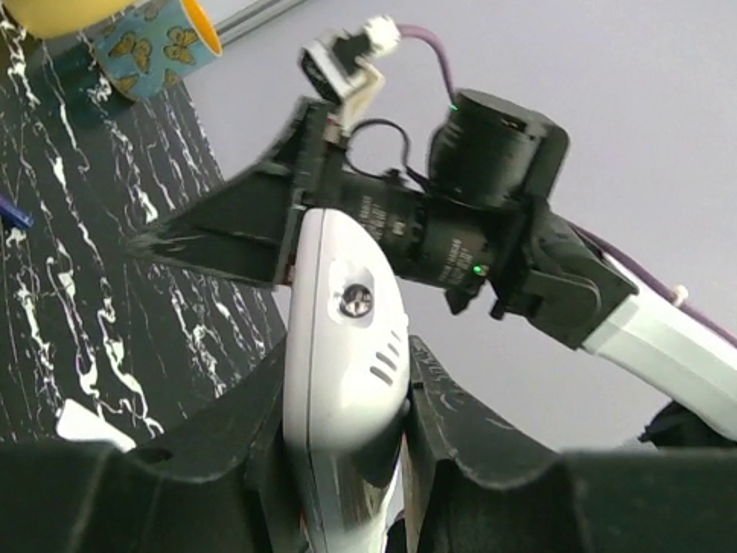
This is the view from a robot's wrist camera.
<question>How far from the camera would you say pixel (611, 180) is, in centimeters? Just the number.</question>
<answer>82.6</answer>
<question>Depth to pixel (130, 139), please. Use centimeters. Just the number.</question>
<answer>62.7</answer>
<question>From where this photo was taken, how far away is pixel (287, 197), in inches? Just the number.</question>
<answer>12.0</answer>
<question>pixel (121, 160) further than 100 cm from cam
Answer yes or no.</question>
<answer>No</answer>
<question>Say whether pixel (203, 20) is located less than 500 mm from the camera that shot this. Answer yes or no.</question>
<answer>No</answer>
